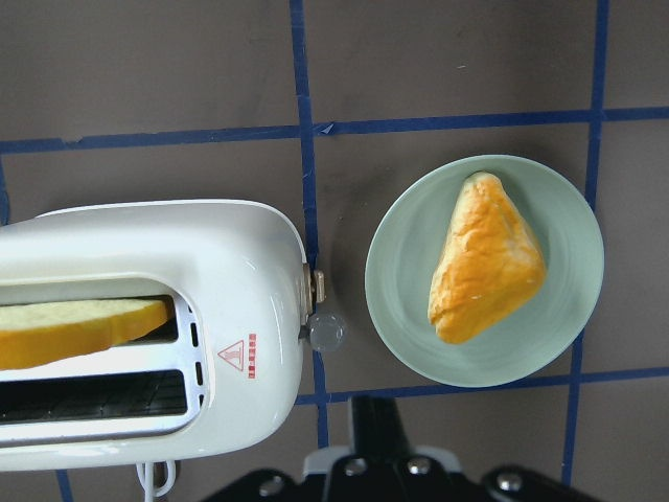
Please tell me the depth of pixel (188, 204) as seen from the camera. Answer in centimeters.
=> Around 37.5 centimeters.
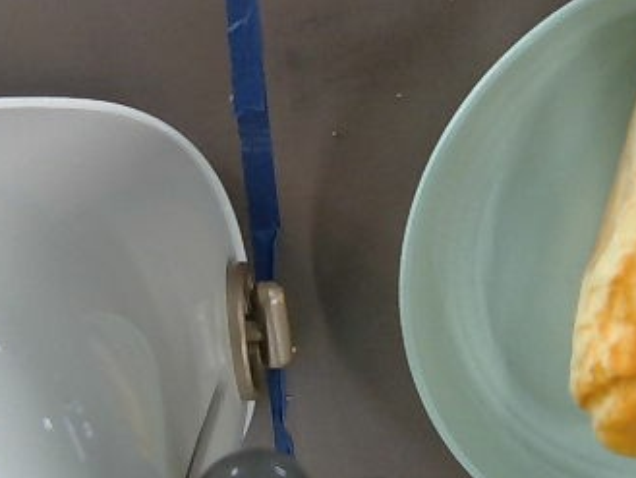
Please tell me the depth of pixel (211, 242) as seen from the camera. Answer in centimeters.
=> Around 24.6 centimeters.
